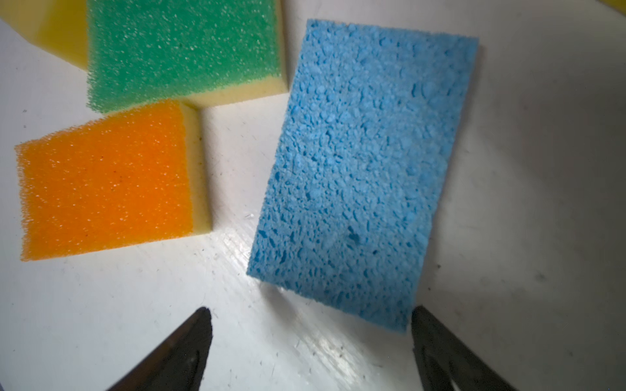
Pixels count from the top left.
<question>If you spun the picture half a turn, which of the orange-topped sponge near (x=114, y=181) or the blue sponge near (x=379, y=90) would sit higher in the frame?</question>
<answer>The orange-topped sponge</answer>
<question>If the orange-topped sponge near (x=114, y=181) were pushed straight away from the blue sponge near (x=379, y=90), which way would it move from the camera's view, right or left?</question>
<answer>Left</answer>
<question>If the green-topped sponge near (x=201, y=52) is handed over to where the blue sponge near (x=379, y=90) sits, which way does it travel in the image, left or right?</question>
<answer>Right</answer>
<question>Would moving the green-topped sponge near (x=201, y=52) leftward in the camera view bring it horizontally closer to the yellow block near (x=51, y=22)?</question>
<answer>Yes</answer>
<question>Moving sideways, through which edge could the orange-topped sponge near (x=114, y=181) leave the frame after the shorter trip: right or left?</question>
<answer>Left</answer>
